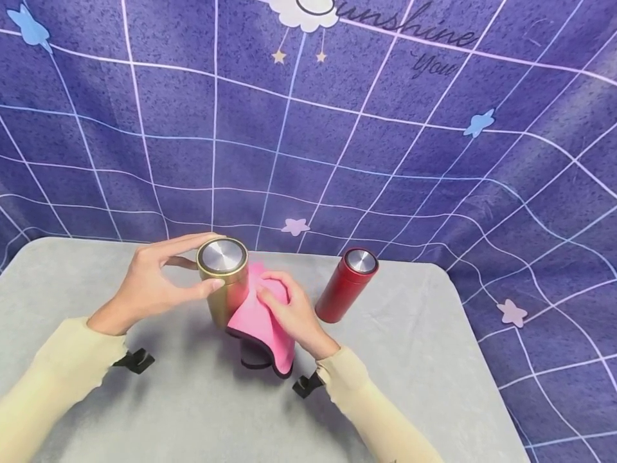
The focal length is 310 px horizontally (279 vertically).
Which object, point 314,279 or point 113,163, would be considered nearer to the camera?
point 113,163

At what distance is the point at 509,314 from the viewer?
642mm

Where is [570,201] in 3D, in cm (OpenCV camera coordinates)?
(42.2, -5.4, 50.2)

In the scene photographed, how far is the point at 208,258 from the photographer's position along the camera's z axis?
14.56 inches

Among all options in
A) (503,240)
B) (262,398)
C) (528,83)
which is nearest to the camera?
(528,83)

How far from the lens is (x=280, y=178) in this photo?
22.16 inches

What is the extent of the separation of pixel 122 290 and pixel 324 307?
0.39 m

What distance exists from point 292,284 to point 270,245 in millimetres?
256

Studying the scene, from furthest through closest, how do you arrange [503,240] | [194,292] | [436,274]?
[436,274], [503,240], [194,292]

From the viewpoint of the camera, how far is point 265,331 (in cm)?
45.4

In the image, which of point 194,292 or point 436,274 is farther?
point 436,274

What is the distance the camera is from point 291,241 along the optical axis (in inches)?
28.65

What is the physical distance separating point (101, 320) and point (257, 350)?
0.21 metres

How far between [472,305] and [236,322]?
22.78 inches

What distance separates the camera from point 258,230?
0.69 metres

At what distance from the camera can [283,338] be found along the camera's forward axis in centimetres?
49.4

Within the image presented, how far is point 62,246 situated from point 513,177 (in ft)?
3.11

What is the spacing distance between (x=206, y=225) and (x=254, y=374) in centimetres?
33.5

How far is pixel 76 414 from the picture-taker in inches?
18.58

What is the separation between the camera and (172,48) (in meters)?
0.39

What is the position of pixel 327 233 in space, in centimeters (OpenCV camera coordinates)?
(4.2, 0.4, 70.2)

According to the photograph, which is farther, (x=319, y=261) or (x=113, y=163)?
(x=319, y=261)

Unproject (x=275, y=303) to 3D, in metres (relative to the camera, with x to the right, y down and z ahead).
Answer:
(-0.050, 0.119, 0.453)
